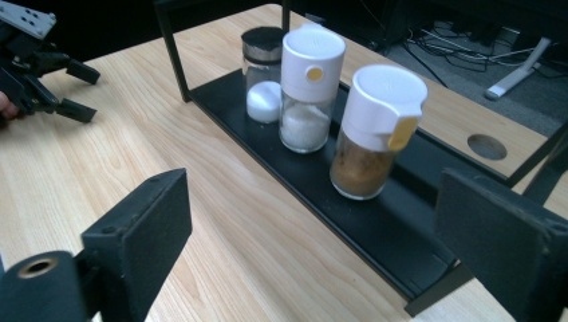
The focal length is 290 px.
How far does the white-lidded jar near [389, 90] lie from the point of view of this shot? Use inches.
8.9 in or so.

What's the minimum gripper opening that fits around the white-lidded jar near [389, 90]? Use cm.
I'd say 5.6 cm.

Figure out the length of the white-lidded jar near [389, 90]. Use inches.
5.1 in.

